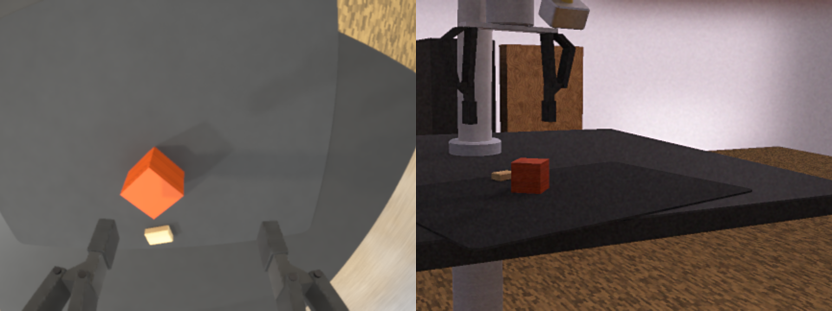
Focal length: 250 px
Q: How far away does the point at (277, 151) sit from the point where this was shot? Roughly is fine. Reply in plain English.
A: The z-distance from the camera to the point at (277, 151) is 9 inches.
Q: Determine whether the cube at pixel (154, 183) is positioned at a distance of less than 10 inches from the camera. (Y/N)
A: Y
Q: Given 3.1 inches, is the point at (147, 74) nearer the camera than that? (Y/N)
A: N
